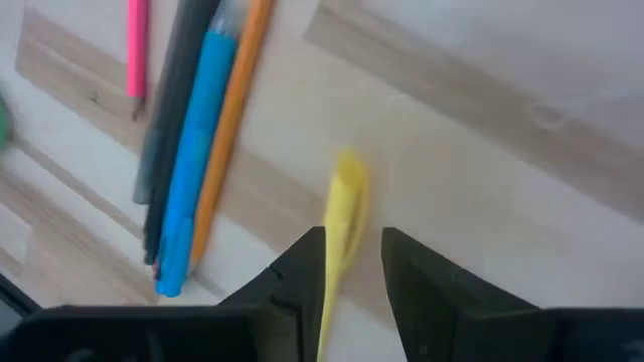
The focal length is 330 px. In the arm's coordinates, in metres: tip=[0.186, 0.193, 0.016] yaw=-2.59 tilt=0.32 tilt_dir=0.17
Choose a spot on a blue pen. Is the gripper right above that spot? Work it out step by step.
Blue pen: at (194, 160)
Spot straight below the gripper: (371, 210)
Error right in the picture ≈ -0.079 m
Error up in the picture ≈ 0.018 m
Picture right, in the arm's axes = (cos(yaw), sin(yaw)) = (cos(-2.59), sin(-2.59)) = (-0.852, -0.524)
Picture up, in the arm's axes = (-sin(yaw), cos(yaw)) = (0.524, -0.852)
Move = error right * picture right + error up * picture up = -0.079 * (-0.852, -0.524) + 0.018 * (0.524, -0.852) = (0.077, 0.026) m
Goal = tip + move = (0.186, 0.193) + (0.077, 0.026) = (0.263, 0.219) m
Distance to move = sqrt(0.077^2 + 0.026^2) = 0.081 m
Lined up (within 0.02 m)? 0.081 >= 0.02, so no
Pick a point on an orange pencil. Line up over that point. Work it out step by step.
Orange pencil: at (233, 115)
Spot straight below the gripper: (371, 210)
Error right in the picture ≈ -0.062 m
Error up in the picture ≈ 0.038 m
Picture right, in the arm's axes = (cos(yaw), sin(yaw)) = (cos(-2.59), sin(-2.59)) = (-0.852, -0.524)
Picture up, in the arm's axes = (-sin(yaw), cos(yaw)) = (0.524, -0.852)
Move = error right * picture right + error up * picture up = -0.062 * (-0.852, -0.524) + 0.038 * (0.524, -0.852) = (0.073, 0.000) m
Goal = tip + move = (0.186, 0.193) + (0.073, 0.000) = (0.259, 0.193) m
Distance to move = sqrt(0.073^2 + 0.000^2) = 0.073 m
Lined up before the move (within 0.02 m)? 0.073 >= 0.02, so no
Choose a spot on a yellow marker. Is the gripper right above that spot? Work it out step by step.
Yellow marker: at (343, 217)
Spot straight below the gripper: (371, 210)
Error right in the picture ≈ -0.011 m
Error up in the picture ≈ -0.003 m
Picture right, in the arm's axes = (cos(yaw), sin(yaw)) = (cos(-2.59), sin(-2.59)) = (-0.852, -0.524)
Picture up, in the arm's axes = (-sin(yaw), cos(yaw)) = (0.524, -0.852)
Move = error right * picture right + error up * picture up = -0.011 * (-0.852, -0.524) + (-0.003) * (0.524, -0.852) = (0.008, 0.008) m
Goal = tip + move = (0.186, 0.193) + (0.008, 0.008) = (0.194, 0.201) m
Distance to move = sqrt(0.008^2 + 0.008^2) = 0.011 m
Lined up (within 0.02 m)? 0.011 < 0.02, so yes
